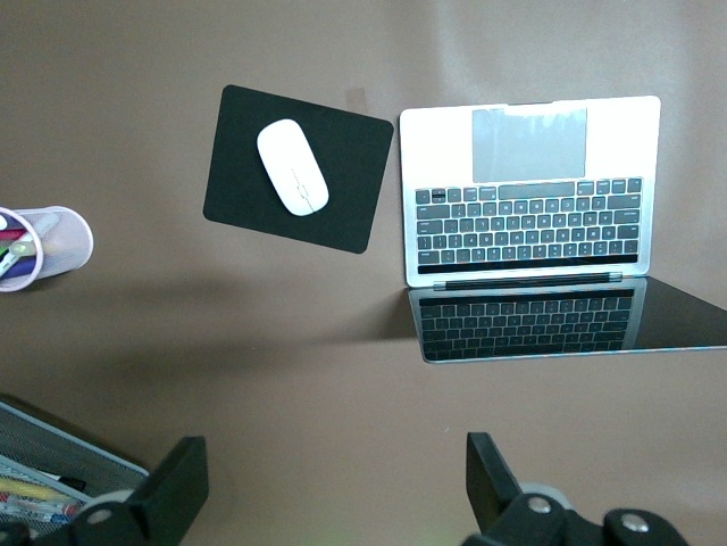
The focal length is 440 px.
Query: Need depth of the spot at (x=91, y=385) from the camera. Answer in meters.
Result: 0.586 m.
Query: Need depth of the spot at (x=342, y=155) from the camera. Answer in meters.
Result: 0.525 m.
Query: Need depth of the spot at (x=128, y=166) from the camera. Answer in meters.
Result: 0.531 m.
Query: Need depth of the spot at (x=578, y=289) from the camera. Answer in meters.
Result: 0.515 m.
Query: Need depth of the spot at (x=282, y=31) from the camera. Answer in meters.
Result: 0.500 m.
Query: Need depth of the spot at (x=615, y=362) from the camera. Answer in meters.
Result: 0.569 m.
